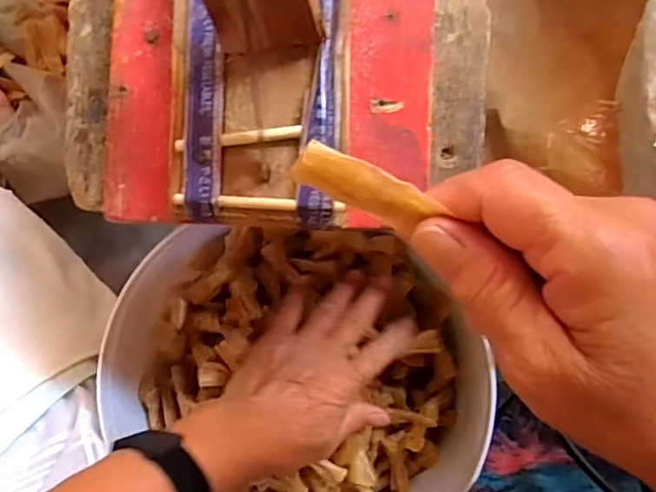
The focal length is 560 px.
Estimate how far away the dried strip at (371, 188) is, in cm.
18.2
